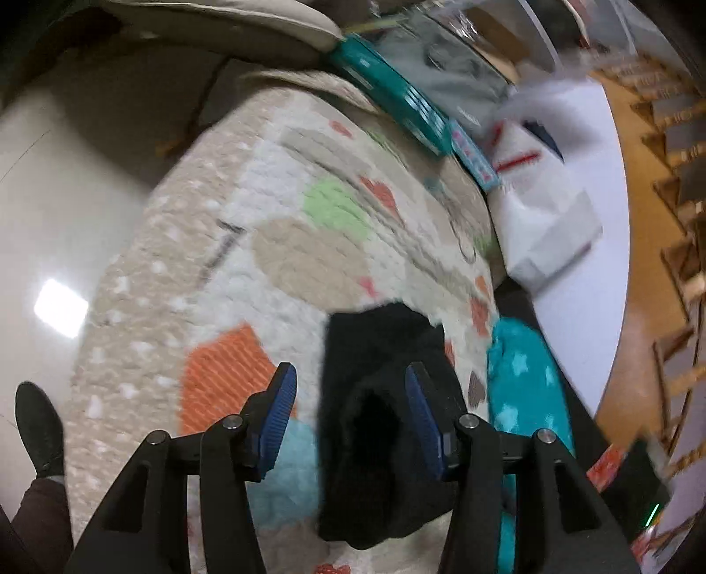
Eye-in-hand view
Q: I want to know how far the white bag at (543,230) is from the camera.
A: 0.563m
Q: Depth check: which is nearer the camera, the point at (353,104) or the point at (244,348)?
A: the point at (244,348)
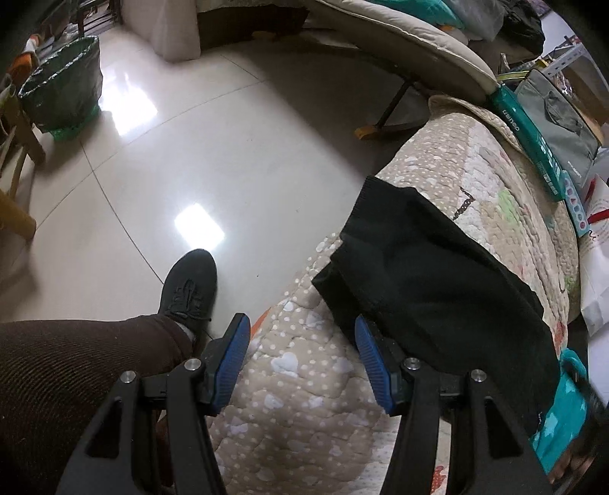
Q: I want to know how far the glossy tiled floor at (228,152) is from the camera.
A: 0.522m
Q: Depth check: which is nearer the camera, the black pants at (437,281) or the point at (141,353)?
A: the black pants at (437,281)
